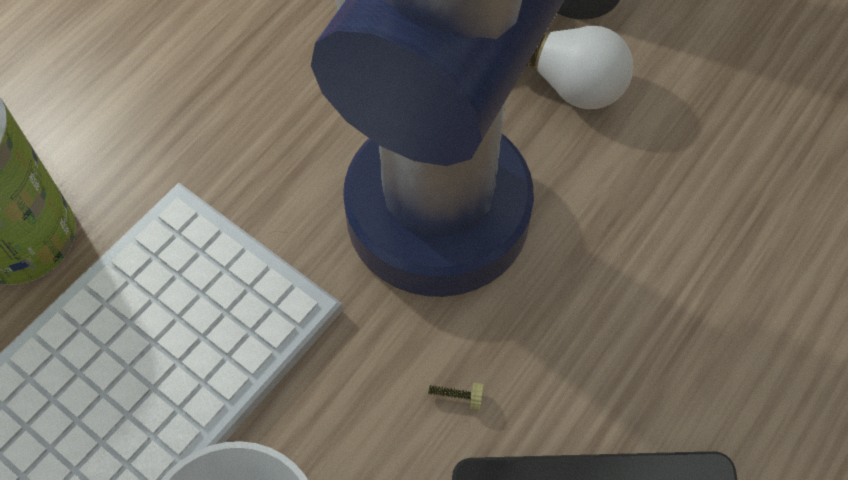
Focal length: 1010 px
<question>is the camera less than 1000mm away from the bulb at pixel [585, 65]</question>
<answer>yes</answer>
<question>Give me the depth of the point at [57, 356]. I need it in millimetres. Leave out the unit.</question>
<answer>557</answer>
<question>What is the range offset of the point at [123, 399] behind the point at [398, 86], in millimetres? Leave out the unit.</question>
<answer>115</answer>
<question>From where this photo was taken, how far away is the point at [819, 298], in millimetres? Leave out the unit.</question>
<answer>588</answer>
<question>Can you tell how far the bolt at pixel [463, 394] is from the camera, in millimetres? Leave out the unit.</question>
<answer>551</answer>
<question>Measure how far the point at [57, 356] and the bulb at pixel [585, 65] are from each other. I need it in millimetres. Leave out the unit.</question>
<answer>349</answer>
<question>The point at [126, 332] is how far from the camera, in millimetres? Leave out the unit.</question>
<answer>561</answer>
<question>How far is the point at [393, 265] from where the picture was taken, in millimetres? Leave out the unit.</question>
<answer>563</answer>
